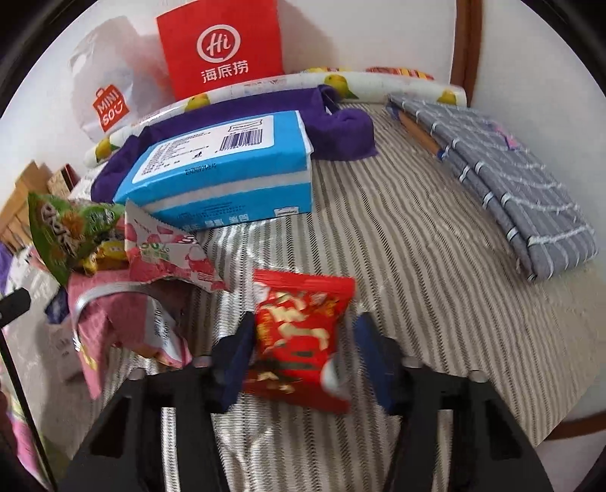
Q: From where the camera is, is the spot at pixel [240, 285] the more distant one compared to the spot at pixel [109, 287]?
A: Yes
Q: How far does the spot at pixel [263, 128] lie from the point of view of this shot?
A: 0.154 meters
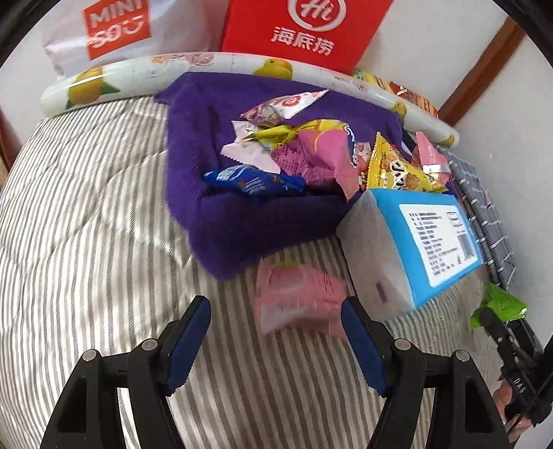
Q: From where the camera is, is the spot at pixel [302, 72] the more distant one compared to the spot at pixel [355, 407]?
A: Yes
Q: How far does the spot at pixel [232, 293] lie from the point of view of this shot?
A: 0.141 meters
